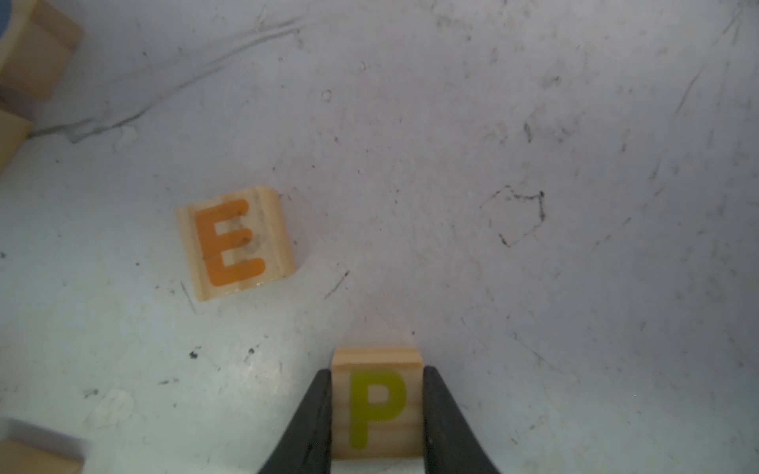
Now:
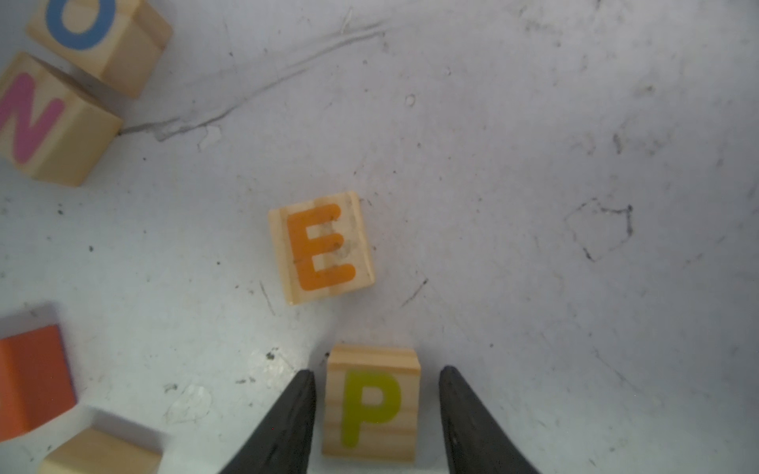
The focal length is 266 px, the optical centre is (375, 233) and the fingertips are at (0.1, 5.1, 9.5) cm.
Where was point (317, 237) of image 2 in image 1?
[226, 233]
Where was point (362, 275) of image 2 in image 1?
[272, 268]
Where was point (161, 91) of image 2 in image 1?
[72, 92]
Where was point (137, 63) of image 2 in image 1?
[43, 64]
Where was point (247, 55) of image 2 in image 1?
[161, 54]
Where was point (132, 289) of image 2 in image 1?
[47, 295]
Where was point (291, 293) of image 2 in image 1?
[201, 290]
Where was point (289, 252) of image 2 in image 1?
[198, 249]
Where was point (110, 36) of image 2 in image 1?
[5, 37]
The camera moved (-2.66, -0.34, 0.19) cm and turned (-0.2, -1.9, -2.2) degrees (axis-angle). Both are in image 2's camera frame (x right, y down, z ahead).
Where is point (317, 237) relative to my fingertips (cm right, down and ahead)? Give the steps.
In image 1: (226, 233)
Lens distortion: small
Corrected for the turn = (226, 233) rotated by (0.2, 1.9, 2.2) degrees = (237, 227)
Disparity in x = 237 - 317 = -80 px
Pixels from centre = 237 - 375 = -138 px
Depth = (focal length * move right - pixels from centre * move ahead) / disparity = (266 * (-2.66) - (-138) * 0.19) / (-80) = (-707.56 - (-26.22)) / (-80) = -681.34 / (-80) = 8.5 cm
Right of the camera = (x - centre x) * depth / focal length = (317 - 375) * 8.5 / 266 = -1.9 cm
Down from the camera = (y - centre y) * depth / focal length = (237 - 233) * 8.5 / 266 = 0.1 cm
Offset = (right, down, depth) - fingertips = (-1.9, 0.1, 8.5) - (0.1, 5.1, 9.5) = (-2.0, -5.0, -1.0) cm
Between the fingers? no
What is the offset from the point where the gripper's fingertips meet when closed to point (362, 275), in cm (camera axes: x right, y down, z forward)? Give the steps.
In image 1: (272, 268)
Lens distortion: small
Corrected for the turn = (272, 268) rotated by (0.2, 1.9, 2.2) degrees = (281, 263)
Disparity in x = 281 - 362 = -81 px
Pixels from centre = 281 - 375 = -94 px
Depth = (focal length * move right - pixels from centre * move ahead) / disparity = (266 * (-2.66) - (-94) * 0.19) / (-81) = (-707.56 - (-17.86)) / (-81) = -689.7 / (-81) = 8.5 cm
Right of the camera = (x - centre x) * depth / focal length = (362 - 375) * 8.5 / 266 = -0.4 cm
Down from the camera = (y - centre y) * depth / focal length = (275 - 233) * 8.5 / 266 = 1.3 cm
Offset = (right, down, depth) - fingertips = (-0.4, 1.3, 8.5) - (0.1, 5.1, 9.5) = (-0.5, -3.8, -1.0) cm
Between the fingers? no
